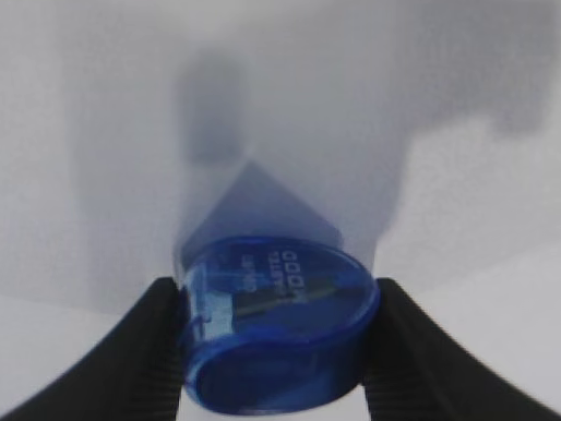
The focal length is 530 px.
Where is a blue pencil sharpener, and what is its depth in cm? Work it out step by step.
Position in the image: (279, 310)
Edge pixels: (184, 324), (367, 328)
Size in the image = √((367 − 184)² + (328 − 324)²) = 183 px
Physical size ≈ 3.4 cm
Distance from the camera = focal length × physical size / size in the image = 530 × 3.4 / 183 = 9.8 cm
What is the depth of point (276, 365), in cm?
9.6
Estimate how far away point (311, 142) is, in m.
0.114
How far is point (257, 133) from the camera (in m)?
0.112
